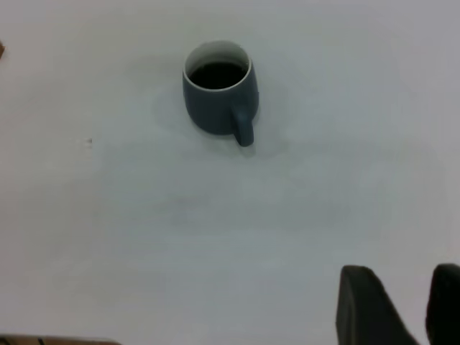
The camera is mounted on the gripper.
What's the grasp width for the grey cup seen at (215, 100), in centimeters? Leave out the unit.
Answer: 9.3
